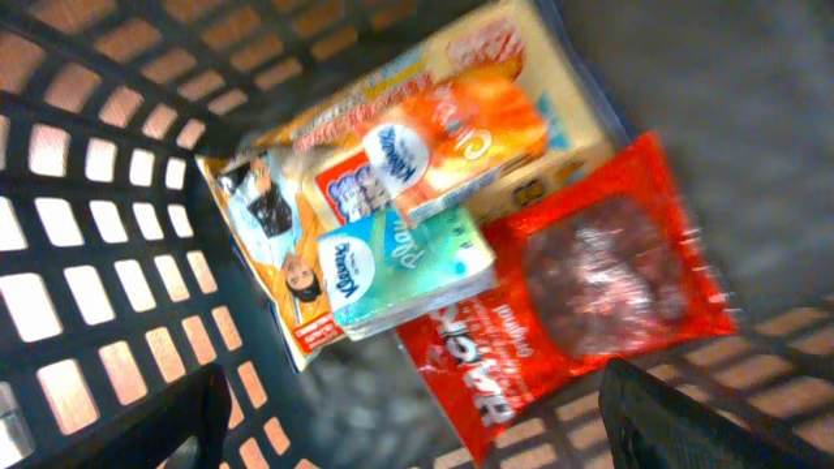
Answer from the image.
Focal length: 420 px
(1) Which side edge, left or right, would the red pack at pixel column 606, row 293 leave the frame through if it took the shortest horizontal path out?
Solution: right
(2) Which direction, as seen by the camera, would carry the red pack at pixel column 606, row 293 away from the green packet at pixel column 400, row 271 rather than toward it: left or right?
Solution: right
